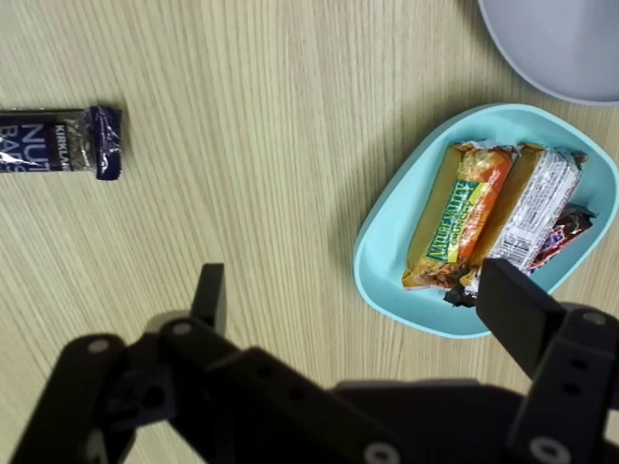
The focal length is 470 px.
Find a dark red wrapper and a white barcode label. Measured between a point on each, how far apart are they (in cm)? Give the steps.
Dark red wrapper: at (567, 229), depth: about 36.2 cm
White barcode label: at (530, 207), depth: about 33.8 cm
Offset across the image: about 4.5 cm
Depth offset = 36.2 - 33.8 = 2.4 cm
Straight-line distance = sqrt(offset across the image^2 + depth offset^2) = sqrt(4.5^2 + 2.4^2) = 5.1 cm
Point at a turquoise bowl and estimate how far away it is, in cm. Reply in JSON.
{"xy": [385, 245], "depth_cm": 37.4}
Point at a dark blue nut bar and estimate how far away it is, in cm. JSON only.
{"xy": [21, 142], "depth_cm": 27.3}
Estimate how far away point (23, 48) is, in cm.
26.8
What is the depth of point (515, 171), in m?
0.345
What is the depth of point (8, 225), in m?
0.320
